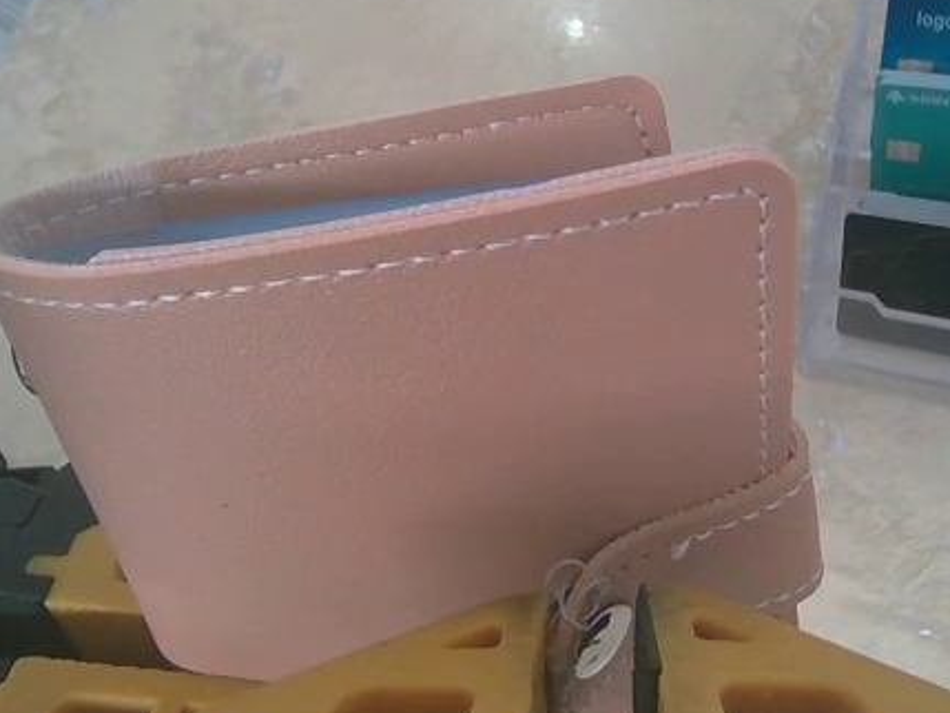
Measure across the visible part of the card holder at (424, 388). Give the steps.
Physical size: about 7.4 cm
Edges: (110, 535), (792, 412)
Apparent size = sqrt((792 - 110)^2 + (535 - 412)^2) = 693 px
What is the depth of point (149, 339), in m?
0.075
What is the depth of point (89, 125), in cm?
49.4
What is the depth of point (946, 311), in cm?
28.3
